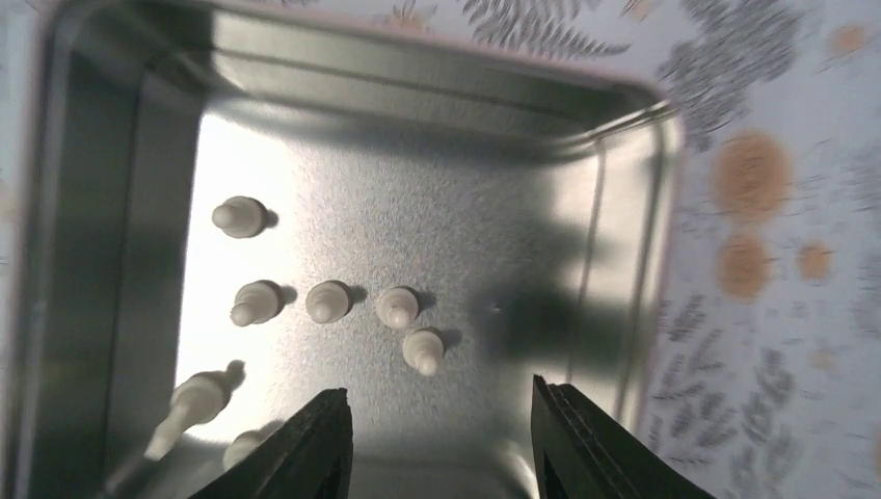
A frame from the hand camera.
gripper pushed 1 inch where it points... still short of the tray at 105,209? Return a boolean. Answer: True
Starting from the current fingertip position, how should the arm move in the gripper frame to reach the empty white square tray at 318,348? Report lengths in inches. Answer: Not in this picture.
